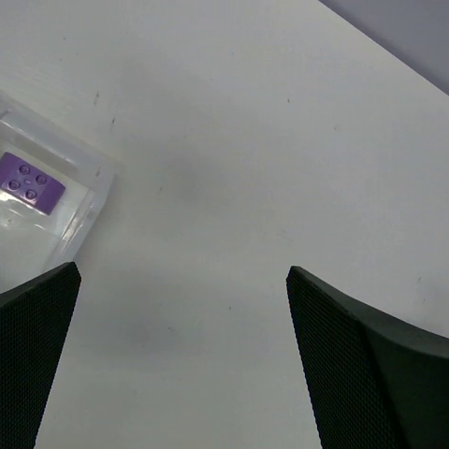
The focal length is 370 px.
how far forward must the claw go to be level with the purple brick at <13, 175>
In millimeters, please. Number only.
162
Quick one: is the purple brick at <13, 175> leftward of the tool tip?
yes
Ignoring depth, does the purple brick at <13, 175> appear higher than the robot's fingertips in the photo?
yes
